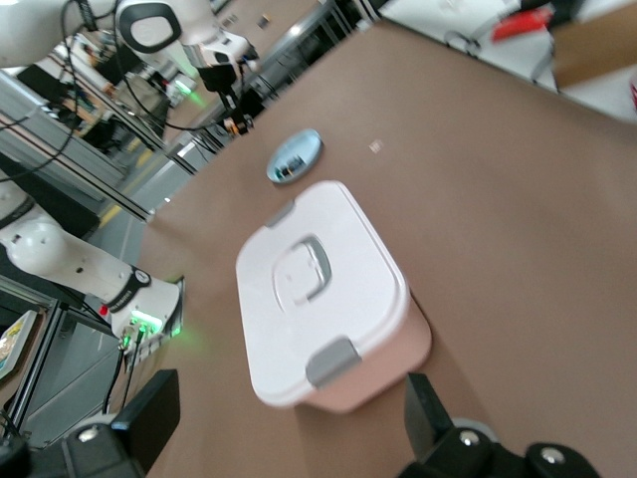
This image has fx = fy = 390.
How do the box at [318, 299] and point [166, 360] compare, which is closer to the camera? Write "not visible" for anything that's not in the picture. the box at [318, 299]
